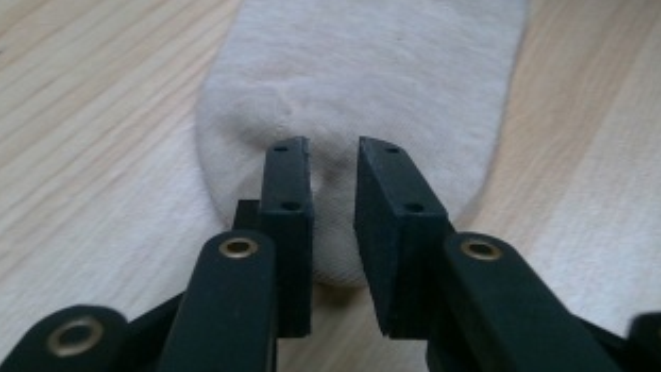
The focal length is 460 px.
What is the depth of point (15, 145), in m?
0.13
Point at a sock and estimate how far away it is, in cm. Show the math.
Pixel: (370, 49)
Edge pixels: (225, 39), (502, 106)
Size in pixels = √((502 − 225)² + (106 − 39)²) = 285 px
Real size ≈ 8.0 cm
Distance = focal length × real size ÷ size in pixels = 460 × 8.0 ÷ 285 = 12.9 cm
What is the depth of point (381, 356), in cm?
10.1
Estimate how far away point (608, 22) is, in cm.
14.6
